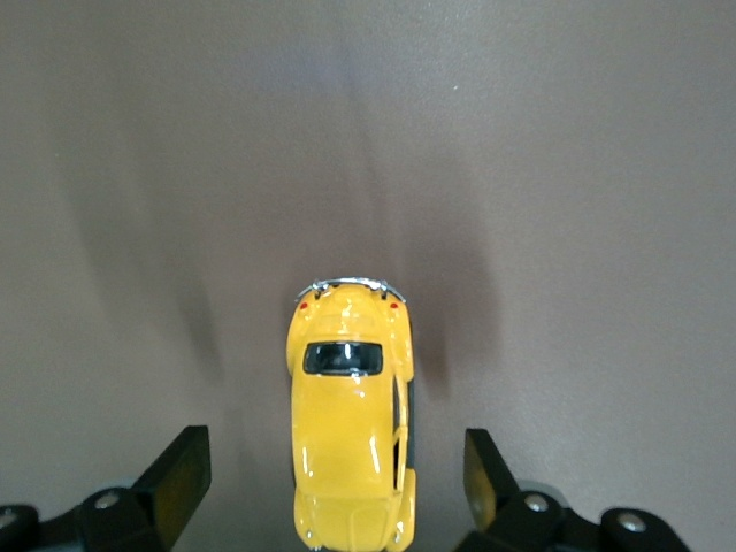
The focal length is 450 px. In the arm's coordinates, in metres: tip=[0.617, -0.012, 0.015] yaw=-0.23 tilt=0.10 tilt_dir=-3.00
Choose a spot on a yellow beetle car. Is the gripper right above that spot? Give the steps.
Yellow beetle car: pixel (349, 342)
Where the gripper would land: (341, 439)
Error right in the picture ≈ 0.006 m
Error up in the picture ≈ 0.040 m
Picture right, in the arm's axes = (cos(yaw), sin(yaw)) = (cos(-0.23), sin(-0.23)) = (0.974, -0.228)
Picture up, in the arm's axes = (-sin(yaw), cos(yaw)) = (0.228, 0.974)
Move = error right · picture right + error up · picture up = 0.006 · (0.974, -0.228) + 0.040 · (0.228, 0.974) = (0.015, 0.038) m
New position = tip + move = (0.617, -0.012) + (0.015, 0.038) = (0.632, 0.026) m
Length of the move = √(0.015² + 0.038²) = 0.041 m
Lined up (within 0.02 m)? 0.041 ≥ 0.02, so no
